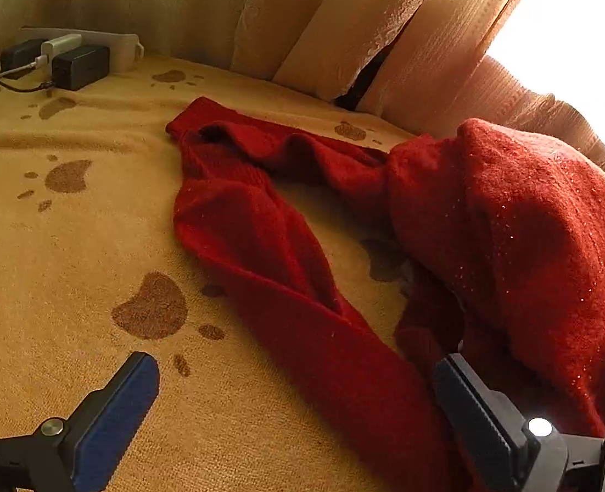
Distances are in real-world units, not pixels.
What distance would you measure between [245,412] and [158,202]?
148 mm

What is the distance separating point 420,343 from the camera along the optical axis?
17.9 centimetres

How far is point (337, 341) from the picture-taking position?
15.6 cm

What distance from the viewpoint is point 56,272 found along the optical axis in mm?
157

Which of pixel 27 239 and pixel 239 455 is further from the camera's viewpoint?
pixel 27 239

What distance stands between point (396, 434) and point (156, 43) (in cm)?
49.9

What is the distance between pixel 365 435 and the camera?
5.52 inches

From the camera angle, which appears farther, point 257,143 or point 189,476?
point 257,143

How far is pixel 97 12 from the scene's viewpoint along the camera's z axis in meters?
0.337

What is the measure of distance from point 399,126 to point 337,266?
0.269m

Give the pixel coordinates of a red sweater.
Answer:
(539, 254)

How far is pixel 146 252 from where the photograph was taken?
187 mm

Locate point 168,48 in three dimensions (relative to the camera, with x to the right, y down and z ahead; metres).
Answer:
(-0.182, -0.274, 0.383)

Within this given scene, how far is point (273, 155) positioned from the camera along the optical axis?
250 mm

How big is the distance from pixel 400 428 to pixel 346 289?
0.321 feet

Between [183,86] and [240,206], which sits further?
[183,86]

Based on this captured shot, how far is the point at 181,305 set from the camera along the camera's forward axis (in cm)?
17.2

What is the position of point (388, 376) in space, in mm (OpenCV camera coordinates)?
(42, 63, 151)
